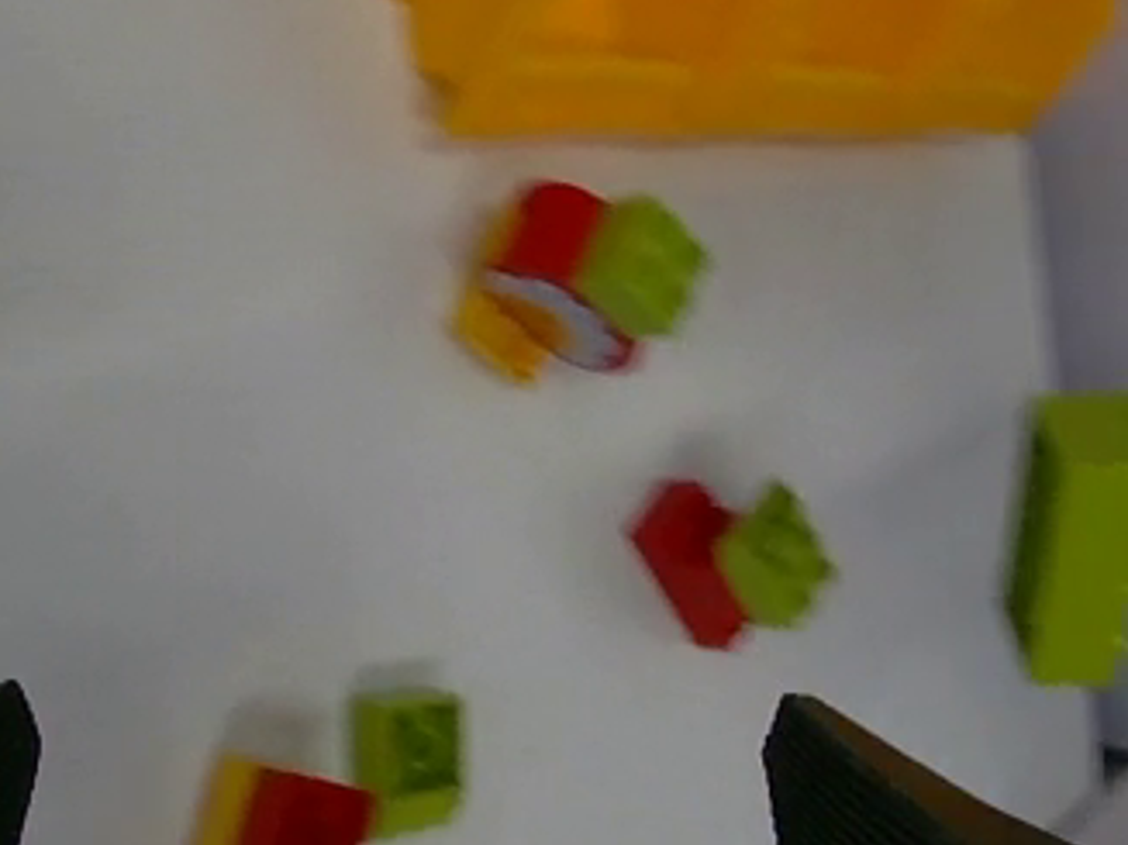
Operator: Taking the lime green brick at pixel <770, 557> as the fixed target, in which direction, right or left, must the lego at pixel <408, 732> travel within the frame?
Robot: right
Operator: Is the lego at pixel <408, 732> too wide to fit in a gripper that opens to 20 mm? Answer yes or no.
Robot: yes
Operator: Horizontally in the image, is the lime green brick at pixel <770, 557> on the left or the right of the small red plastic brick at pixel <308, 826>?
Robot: right
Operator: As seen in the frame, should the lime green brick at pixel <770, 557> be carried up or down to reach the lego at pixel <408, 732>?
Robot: down
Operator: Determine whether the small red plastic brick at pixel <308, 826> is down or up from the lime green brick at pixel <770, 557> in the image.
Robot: down
